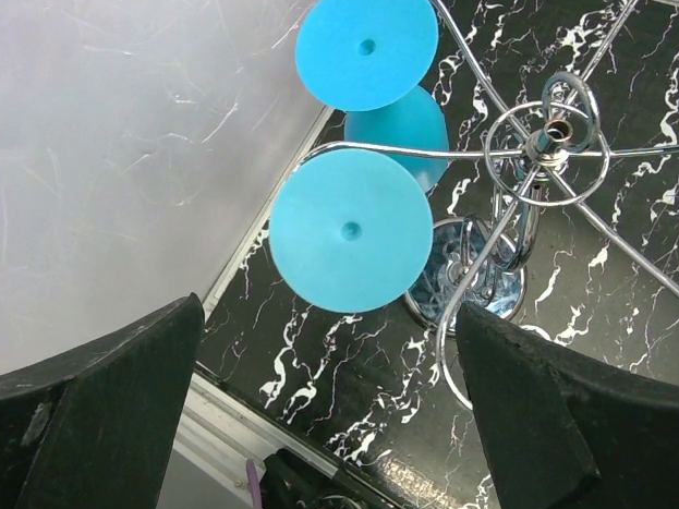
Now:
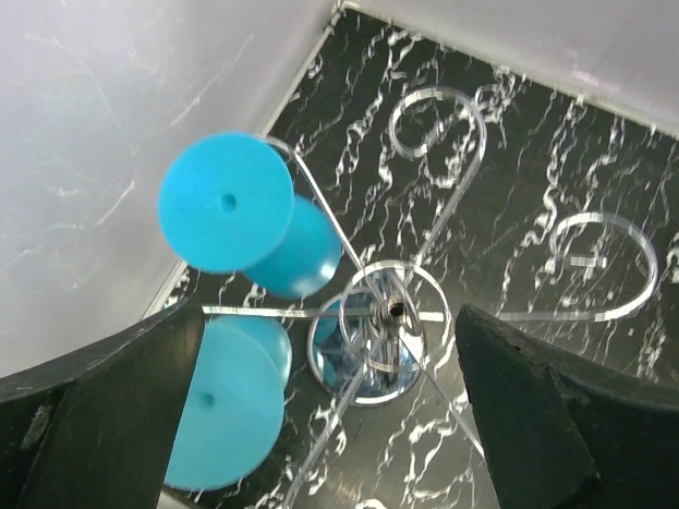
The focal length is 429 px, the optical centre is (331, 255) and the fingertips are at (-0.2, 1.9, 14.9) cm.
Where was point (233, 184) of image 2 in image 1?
[374, 31]
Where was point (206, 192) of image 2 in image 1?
[345, 39]
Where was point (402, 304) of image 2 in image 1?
[567, 124]
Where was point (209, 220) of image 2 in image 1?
[346, 64]
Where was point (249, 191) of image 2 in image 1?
[390, 36]
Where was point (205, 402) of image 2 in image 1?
[348, 231]
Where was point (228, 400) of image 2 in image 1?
[373, 231]
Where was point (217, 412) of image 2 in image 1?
[360, 242]
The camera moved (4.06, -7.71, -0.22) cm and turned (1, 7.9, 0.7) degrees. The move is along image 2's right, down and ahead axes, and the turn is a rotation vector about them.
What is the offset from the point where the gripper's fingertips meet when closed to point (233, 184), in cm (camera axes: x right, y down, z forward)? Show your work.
In image 1: (374, 31)
Lens distortion: small
Without the rotation = (374, 31) rotated by (-1, -7.9, -0.7) degrees = (312, 41)
Shift in y = 41 - 184 = -143 px
Pixels from centre = 41 - 255 = -214 px
Depth = (focal length · move down - pixels from centre · move ahead) / shift = (429 · (-7.71) - (-214) · (-0.22)) / (-143) = (-3307.59 - 47.08) / (-143) = -3354.67 / (-143) = 23.5 cm
Right of the camera = (x - centre x) · depth / focal length = (233 - 331) · 23.5 / 429 = -5.4 cm
Down from the camera = (y - centre y) · depth / focal length = (184 - 255) · 23.5 / 429 = -3.9 cm
Offset = (right, down, depth) - fingertips = (-5.4, -3.9, 23.5) - (-0.2, 1.9, 14.9) = (-5.2, -5.8, 8.6) cm
Between the fingers? no
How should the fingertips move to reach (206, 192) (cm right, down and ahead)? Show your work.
In image 1: (345, 39)
Lens distortion: small
Without the rotation = (345, 39) rotated by (-1, -7.9, -0.7) degrees = (283, 47)
Shift in y = 47 - 192 = -145 px
Pixels from centre = 47 - 255 = -208 px
Depth = (focal length · move down - pixels from centre · move ahead) / shift = (429 · (-7.71) - (-208) · (-0.22)) / (-145) = (-3307.59 - 45.76) / (-145) = -3353.35 / (-145) = 23.1 cm
Right of the camera = (x - centre x) · depth / focal length = (206 - 331) · 23.1 / 429 = -6.7 cm
Down from the camera = (y - centre y) · depth / focal length = (192 - 255) · 23.1 / 429 = -3.4 cm
Offset = (right, down, depth) - fingertips = (-6.7, -3.4, 23.1) - (-0.2, 1.9, 14.9) = (-6.5, -5.3, 8.2) cm
Between the fingers? no
